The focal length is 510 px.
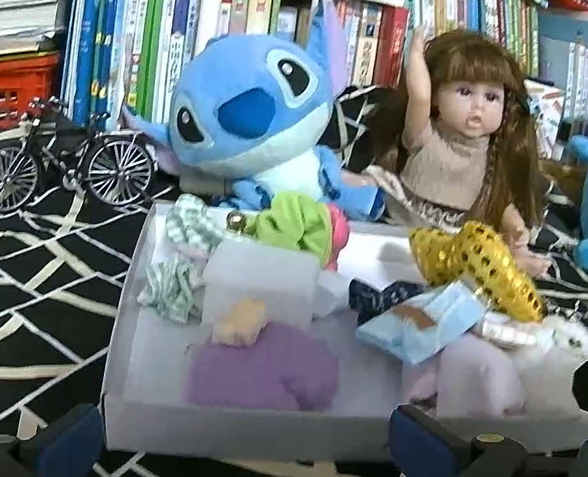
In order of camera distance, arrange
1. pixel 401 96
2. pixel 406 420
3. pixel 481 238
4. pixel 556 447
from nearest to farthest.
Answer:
pixel 406 420, pixel 556 447, pixel 481 238, pixel 401 96

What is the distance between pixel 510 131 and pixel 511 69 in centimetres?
6.5

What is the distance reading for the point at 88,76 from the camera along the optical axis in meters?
0.47

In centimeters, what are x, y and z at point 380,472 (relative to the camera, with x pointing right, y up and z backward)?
(4.5, -11.5, -23.2)

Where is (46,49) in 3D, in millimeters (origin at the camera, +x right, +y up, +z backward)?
(-231, 187, -423)

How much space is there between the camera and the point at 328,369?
0.824 feet

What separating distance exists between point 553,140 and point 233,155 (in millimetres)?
452

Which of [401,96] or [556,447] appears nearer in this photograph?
[556,447]

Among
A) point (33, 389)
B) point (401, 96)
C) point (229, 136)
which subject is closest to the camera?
point (33, 389)

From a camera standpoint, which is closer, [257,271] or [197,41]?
[257,271]

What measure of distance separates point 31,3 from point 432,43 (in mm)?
391

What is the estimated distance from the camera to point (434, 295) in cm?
29.3

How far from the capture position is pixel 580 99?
24.02 inches

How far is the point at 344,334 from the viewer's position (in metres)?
0.32

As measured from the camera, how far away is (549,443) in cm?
25.3

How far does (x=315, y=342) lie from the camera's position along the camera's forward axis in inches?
10.22

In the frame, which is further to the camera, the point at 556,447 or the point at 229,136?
the point at 229,136

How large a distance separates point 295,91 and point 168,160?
151 mm

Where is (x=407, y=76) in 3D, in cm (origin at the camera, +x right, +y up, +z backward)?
(11.3, 16.1, -47.8)

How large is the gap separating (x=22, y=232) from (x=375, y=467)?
1.122 ft

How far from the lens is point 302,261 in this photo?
0.985ft

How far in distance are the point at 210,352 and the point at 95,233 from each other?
0.22 meters

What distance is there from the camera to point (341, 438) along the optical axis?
0.23 metres
